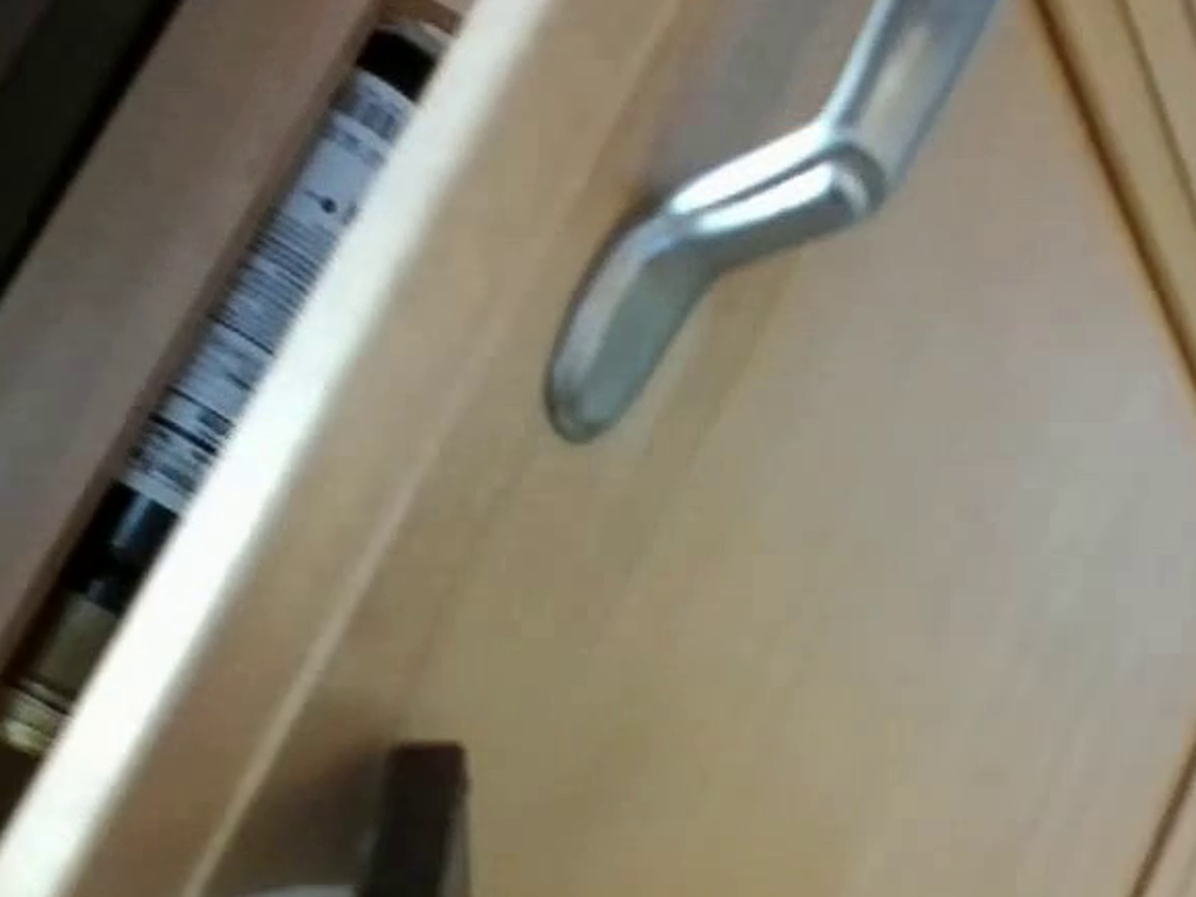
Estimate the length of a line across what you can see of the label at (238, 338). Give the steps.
Actual size: about 14.0 cm
Endpoints: (148, 498), (384, 82)
Size in pixels = sqrt((384 - 148)^2 + (498 - 82)^2) = 478 px
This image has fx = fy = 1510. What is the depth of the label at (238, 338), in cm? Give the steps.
Depth = focal length * actual size / size in pixels = 1510 * 14.0 / 478 = 44.2 cm
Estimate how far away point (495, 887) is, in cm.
20.0
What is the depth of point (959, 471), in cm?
26.5
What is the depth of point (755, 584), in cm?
22.6
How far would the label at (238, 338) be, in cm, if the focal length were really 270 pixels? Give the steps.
Depth = focal length * actual size / size in pixels = 270 * 14.0 / 478 = 7.9 cm
